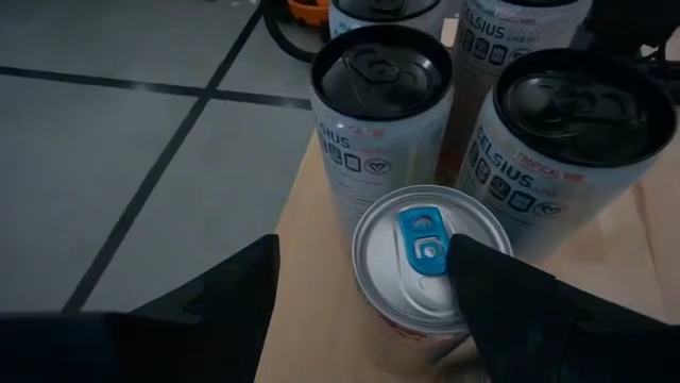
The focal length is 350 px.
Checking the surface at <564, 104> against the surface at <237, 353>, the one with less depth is the surface at <237, 353>.
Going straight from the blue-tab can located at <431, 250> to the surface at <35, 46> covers 3130 millimeters.
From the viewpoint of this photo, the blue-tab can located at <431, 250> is 111 millimeters away.
